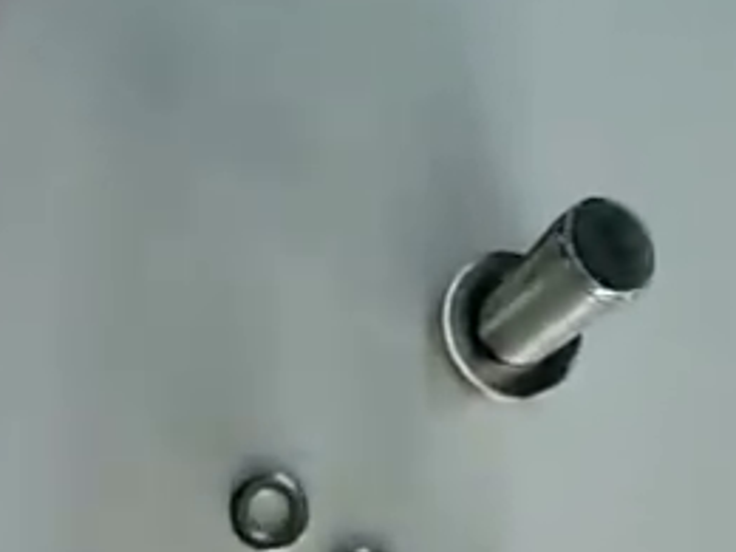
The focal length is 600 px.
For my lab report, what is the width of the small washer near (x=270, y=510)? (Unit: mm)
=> 19 millimetres
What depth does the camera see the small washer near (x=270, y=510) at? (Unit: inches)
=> 5.6 inches
